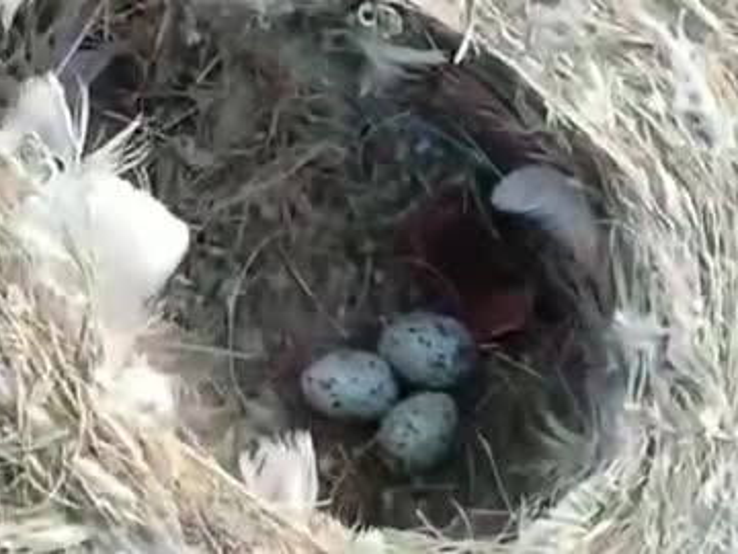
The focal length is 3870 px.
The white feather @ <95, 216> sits 72.9cm from the camera.
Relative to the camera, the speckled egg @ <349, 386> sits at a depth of 77.7cm.
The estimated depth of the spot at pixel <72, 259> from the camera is 71.7cm.
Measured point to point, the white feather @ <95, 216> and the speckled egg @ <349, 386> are 7.6cm apart.
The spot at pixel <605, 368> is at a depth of 75.0cm.
